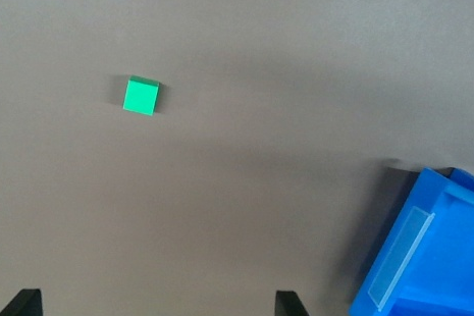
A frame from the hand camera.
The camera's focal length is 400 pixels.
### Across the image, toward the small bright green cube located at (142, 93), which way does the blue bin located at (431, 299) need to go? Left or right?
left

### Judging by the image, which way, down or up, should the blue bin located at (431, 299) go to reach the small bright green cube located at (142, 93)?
up

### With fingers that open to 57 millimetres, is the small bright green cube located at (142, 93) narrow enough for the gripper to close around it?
yes

